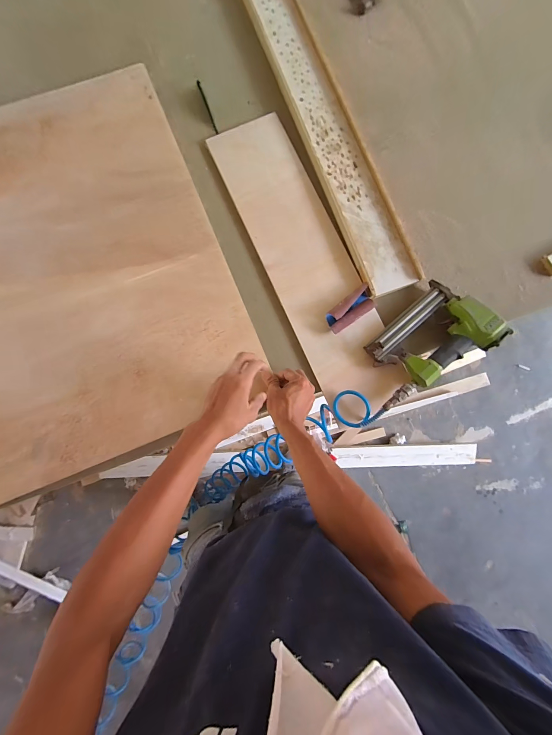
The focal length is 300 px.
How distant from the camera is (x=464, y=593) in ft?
3.95

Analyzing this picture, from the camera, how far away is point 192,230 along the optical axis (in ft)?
2.08

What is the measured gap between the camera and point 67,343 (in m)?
0.60

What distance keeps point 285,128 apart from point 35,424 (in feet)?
2.64

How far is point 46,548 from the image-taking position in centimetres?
129.1

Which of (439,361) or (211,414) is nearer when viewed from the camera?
(211,414)

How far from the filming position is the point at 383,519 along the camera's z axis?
0.38 m

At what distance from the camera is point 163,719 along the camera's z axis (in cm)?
24.1

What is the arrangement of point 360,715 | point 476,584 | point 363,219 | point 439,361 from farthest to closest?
1. point 476,584
2. point 363,219
3. point 439,361
4. point 360,715

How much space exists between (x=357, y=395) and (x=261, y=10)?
0.89 meters

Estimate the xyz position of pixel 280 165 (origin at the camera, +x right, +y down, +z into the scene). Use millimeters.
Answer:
(10, -439, 658)

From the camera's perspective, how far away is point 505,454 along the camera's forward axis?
51.82 inches

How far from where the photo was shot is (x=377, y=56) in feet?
2.28

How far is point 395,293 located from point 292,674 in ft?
1.99

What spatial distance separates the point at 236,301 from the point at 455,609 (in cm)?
54.8

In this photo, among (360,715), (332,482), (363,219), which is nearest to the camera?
(360,715)

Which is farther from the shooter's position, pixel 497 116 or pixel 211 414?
pixel 497 116

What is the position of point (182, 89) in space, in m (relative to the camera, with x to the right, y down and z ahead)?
(-0.209, -0.626, 0.681)

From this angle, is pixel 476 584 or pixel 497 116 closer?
pixel 497 116

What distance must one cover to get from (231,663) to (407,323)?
1.858 ft

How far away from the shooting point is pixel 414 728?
173 mm

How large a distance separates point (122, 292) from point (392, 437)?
116.8 cm

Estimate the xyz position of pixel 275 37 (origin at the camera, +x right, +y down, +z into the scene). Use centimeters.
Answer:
(0.0, -74.2, 68.0)
